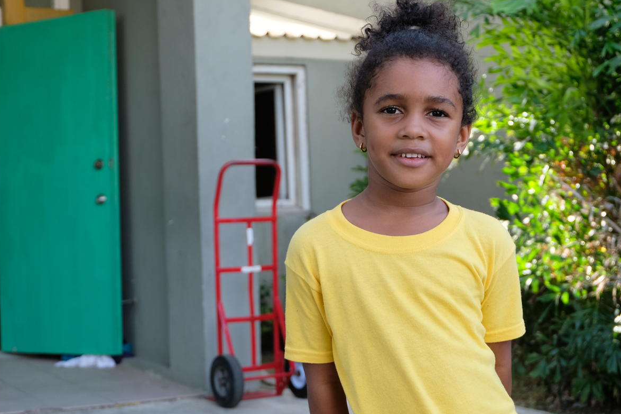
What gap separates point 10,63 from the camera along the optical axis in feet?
21.5

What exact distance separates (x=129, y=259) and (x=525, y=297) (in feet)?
9.19

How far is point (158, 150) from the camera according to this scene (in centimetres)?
600

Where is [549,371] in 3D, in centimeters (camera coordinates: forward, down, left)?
(505, 92, -133)

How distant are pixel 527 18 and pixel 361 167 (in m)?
3.44

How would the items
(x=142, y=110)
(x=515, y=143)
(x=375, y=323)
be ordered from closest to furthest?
(x=375, y=323)
(x=515, y=143)
(x=142, y=110)

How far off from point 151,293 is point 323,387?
4.85m

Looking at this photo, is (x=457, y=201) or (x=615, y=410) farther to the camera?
(x=457, y=201)

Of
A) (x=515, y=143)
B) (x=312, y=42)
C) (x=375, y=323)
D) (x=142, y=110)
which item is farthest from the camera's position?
(x=312, y=42)

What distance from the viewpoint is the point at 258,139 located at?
27.1 feet

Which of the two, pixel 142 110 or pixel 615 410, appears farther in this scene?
pixel 142 110

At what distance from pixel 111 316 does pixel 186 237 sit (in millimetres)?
1154

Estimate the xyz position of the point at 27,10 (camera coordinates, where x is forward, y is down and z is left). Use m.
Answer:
(6.69, -1.46, 2.11)

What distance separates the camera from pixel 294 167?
8.05m

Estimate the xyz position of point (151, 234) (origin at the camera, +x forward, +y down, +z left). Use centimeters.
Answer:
(616, 19, 109)

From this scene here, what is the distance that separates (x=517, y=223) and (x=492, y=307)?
357 centimetres

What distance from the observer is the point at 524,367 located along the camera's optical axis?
553 cm

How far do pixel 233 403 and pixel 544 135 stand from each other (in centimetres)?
223

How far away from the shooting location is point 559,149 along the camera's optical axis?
4783 millimetres

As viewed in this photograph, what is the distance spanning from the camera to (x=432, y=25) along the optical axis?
5.35ft

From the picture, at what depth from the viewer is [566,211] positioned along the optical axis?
488cm

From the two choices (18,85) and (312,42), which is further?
(312,42)

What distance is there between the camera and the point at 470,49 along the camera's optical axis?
1917 mm
